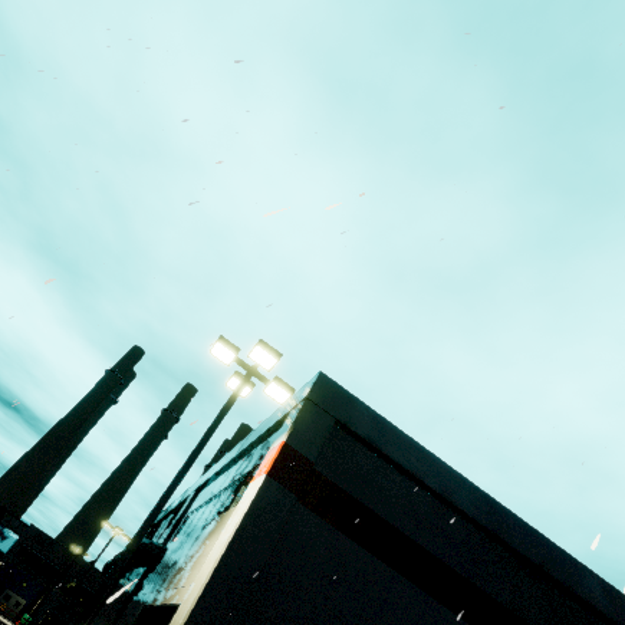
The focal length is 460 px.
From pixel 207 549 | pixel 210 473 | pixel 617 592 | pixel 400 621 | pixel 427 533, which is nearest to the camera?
pixel 400 621

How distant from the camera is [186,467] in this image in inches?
381

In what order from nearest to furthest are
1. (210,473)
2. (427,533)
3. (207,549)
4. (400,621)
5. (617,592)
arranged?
(400,621)
(207,549)
(427,533)
(617,592)
(210,473)

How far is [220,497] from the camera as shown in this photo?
1519 cm

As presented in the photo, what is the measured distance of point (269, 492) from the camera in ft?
33.2

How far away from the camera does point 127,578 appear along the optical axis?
68.6 feet

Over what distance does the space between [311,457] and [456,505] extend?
4393mm

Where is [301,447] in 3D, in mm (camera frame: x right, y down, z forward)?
(-303, 3425, 11150)

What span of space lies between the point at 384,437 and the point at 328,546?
338cm

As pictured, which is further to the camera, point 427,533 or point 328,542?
point 427,533

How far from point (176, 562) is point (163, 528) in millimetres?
11416

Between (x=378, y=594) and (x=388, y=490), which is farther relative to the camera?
(x=388, y=490)

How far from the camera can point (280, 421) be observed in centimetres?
1328

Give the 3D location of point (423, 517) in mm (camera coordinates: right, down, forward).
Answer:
(2888, 5496, 11986)

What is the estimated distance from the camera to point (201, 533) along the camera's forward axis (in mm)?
13069

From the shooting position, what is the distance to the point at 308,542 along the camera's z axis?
33.2ft

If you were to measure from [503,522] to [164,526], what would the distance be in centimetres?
1807

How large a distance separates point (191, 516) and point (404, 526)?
10372 mm

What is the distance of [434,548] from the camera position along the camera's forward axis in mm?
11653

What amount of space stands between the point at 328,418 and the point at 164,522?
725 inches

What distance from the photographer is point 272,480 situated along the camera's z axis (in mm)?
10309

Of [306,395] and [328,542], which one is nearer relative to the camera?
[328,542]

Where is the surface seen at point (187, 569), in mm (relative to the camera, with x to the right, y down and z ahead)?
(-3393, 7068, 11450)
